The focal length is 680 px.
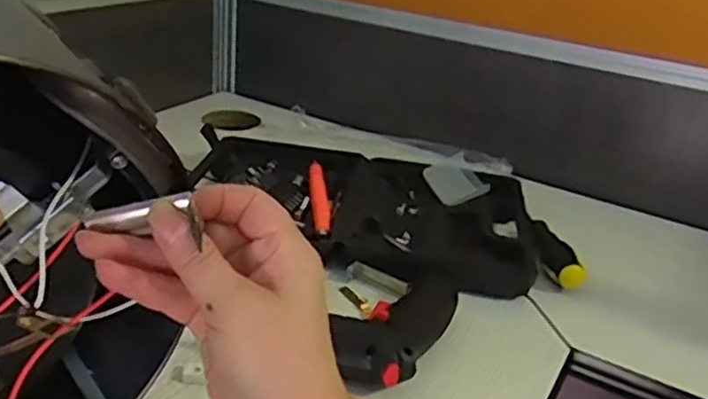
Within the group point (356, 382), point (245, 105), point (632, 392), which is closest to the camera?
point (356, 382)

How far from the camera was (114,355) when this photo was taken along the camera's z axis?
1.356 feet

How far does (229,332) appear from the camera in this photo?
27.2 cm

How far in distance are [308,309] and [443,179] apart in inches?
18.37

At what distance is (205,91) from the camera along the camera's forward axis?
1008 mm

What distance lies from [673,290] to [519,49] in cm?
30.9

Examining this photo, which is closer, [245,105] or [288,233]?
[288,233]

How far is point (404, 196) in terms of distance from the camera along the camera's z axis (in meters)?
0.730

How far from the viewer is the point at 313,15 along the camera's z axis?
0.890 metres

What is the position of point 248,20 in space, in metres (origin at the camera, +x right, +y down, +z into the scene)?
(-0.150, -0.252, 0.948)

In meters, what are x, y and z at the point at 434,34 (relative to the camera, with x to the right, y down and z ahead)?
(0.096, -0.199, 0.817)

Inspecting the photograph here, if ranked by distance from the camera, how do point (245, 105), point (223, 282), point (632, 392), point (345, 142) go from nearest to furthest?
point (223, 282)
point (632, 392)
point (345, 142)
point (245, 105)

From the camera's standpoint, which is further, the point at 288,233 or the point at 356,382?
the point at 356,382

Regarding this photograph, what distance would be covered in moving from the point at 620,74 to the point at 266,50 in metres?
0.466

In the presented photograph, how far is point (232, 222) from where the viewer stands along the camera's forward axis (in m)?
0.308

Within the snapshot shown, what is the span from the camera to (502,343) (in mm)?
540

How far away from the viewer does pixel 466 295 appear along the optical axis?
575 millimetres

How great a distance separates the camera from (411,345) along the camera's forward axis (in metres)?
0.473

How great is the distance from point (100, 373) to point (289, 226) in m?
0.186

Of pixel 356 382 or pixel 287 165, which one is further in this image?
pixel 287 165

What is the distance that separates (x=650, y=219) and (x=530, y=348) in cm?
29.1

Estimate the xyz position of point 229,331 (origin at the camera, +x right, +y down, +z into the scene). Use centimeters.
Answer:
(-5.0, 5.3, 27.2)

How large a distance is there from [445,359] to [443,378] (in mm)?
15
